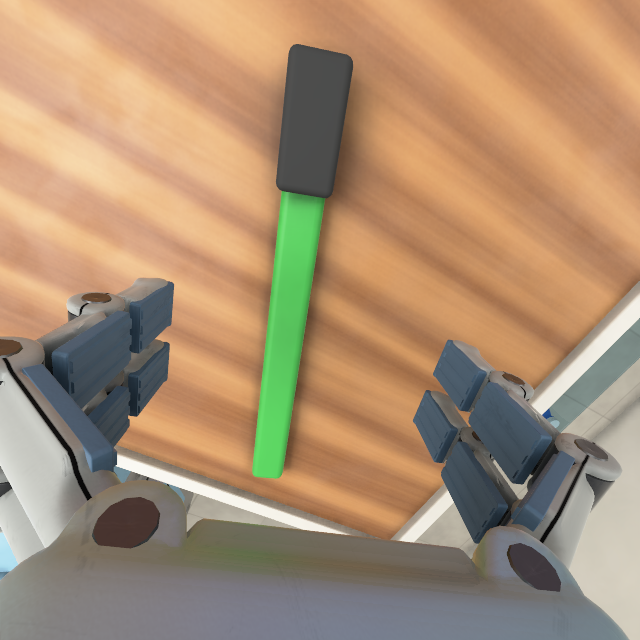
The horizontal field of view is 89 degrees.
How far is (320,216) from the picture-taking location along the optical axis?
0.185 meters

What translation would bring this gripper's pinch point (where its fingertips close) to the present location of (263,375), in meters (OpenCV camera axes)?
(-0.033, 0.021, 0.077)

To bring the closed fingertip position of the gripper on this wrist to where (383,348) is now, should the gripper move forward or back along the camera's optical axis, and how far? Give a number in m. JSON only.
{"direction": "forward", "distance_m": 0.084}

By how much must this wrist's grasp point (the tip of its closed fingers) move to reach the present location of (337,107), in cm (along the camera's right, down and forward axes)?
(1.4, -11.7, 0.3)

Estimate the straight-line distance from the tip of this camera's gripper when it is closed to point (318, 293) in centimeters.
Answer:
7.5

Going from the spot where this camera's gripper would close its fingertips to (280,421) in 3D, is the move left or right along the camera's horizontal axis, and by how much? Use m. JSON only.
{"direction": "left", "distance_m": 0.023}

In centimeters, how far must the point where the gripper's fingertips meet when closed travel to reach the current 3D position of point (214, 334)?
10.0

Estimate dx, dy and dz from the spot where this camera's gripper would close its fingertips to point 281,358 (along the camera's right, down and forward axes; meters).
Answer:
(-0.020, 0.008, 0.070)

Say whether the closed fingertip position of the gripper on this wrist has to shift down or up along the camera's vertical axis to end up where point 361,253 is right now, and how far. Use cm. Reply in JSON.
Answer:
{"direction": "up", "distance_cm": 6.0}

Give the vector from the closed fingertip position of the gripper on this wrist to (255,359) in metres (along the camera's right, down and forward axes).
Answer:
(-0.040, 0.011, 0.083)

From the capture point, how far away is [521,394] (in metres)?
0.112

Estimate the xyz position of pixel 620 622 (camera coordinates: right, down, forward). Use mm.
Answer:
(920, 926, 984)

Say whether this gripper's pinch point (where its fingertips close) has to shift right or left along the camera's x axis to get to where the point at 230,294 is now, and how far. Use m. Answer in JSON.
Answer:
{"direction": "left", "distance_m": 0.053}

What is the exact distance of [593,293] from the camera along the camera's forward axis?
222 millimetres

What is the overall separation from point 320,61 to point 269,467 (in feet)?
0.856

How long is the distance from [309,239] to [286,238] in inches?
0.53

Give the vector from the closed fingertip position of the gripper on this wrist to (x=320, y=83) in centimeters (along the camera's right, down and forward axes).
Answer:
(0.6, -12.6, -0.1)

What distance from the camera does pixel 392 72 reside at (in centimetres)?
16.8

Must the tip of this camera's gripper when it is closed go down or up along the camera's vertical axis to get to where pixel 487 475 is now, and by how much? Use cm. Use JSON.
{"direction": "down", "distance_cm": 3.6}
